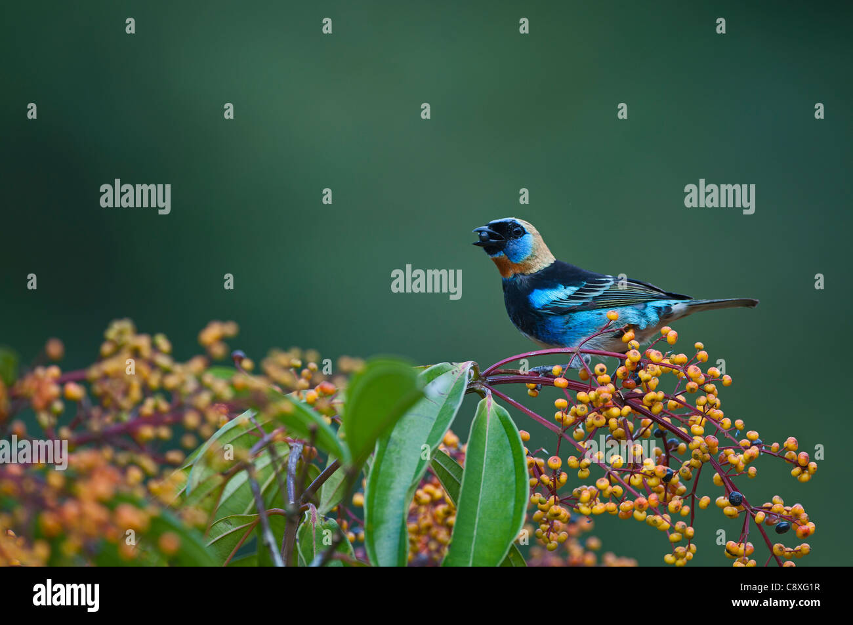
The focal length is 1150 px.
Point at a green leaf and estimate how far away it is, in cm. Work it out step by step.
Position in the image: (409, 462)
Opposite edges: (371, 562), (448, 362)
Span in pixels = sqrt((448 - 371)^2 + (562 - 362)^2) = 214 px
Physical span ≈ 8.6 cm
Depth = focal length * physical span / span in pixels = 1150 * 8.6 / 214 = 46.2 cm
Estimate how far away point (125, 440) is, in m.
0.39
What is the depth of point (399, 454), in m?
0.46
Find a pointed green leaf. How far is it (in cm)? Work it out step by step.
Position in the image: (489, 489)
Opposite edges: (480, 564), (500, 406)
Span in pixels = sqrt((500 - 480)^2 + (564 - 406)^2) = 159 px
Physical span ≈ 6.5 cm
Depth = focal length * physical span / span in pixels = 1150 * 6.5 / 159 = 47.0 cm
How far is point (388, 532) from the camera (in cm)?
44.2
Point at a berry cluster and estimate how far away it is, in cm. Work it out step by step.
Position in the image: (642, 462)
Opposite edges: (481, 375), (813, 523)
Span in pixels = sqrt((813 - 481)^2 + (523 - 375)^2) = 363 px
Physical span ≈ 16.4 cm
Depth = focal length * physical span / span in pixels = 1150 * 16.4 / 363 = 52.0 cm
